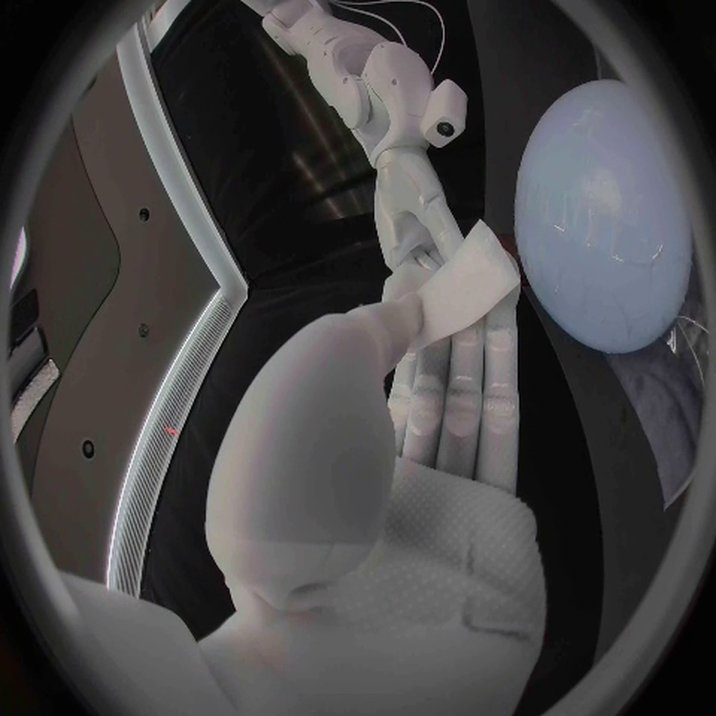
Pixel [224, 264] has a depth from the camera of 47.6 in.
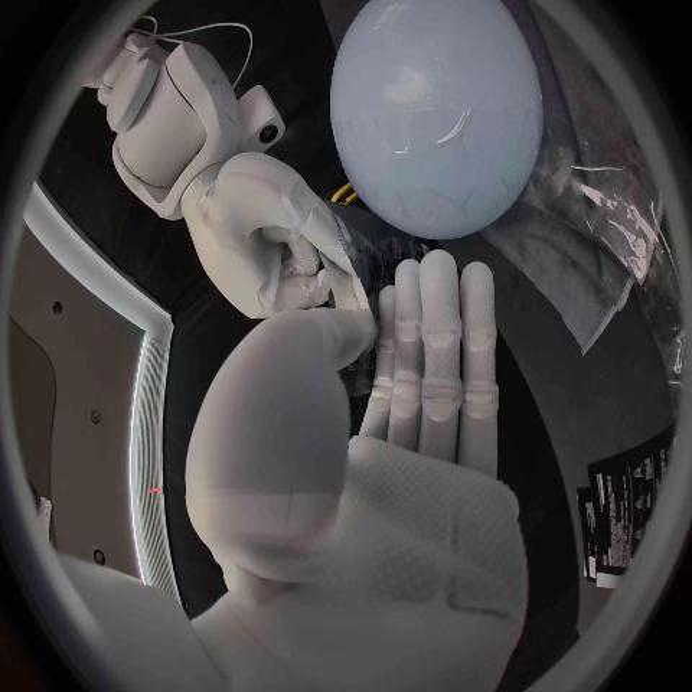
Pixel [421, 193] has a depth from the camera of 4.0 in.
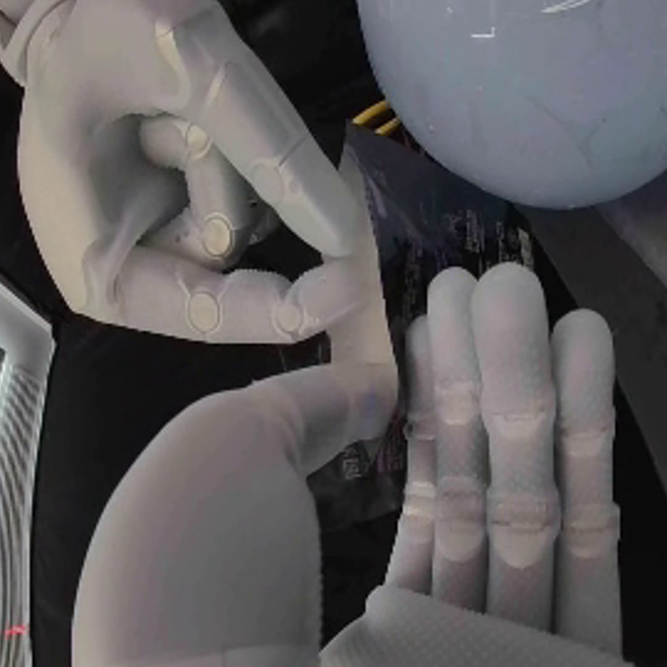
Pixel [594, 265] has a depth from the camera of 9.5 in.
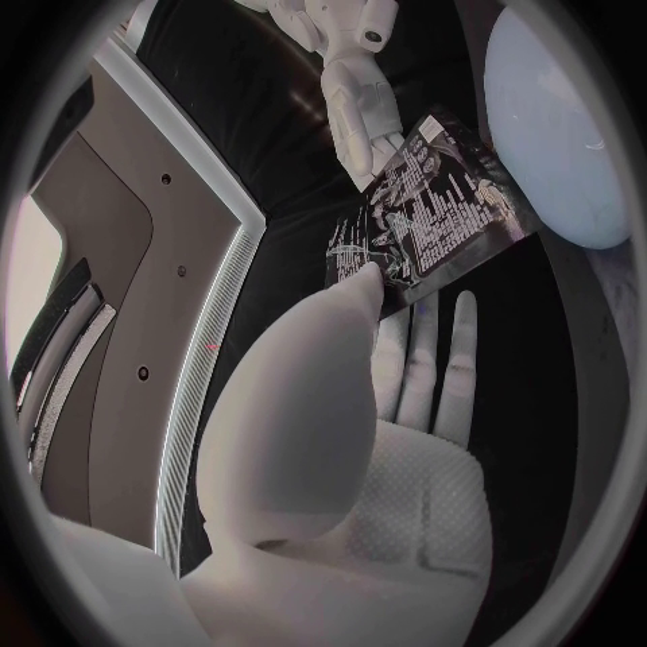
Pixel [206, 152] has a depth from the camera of 39.4 in.
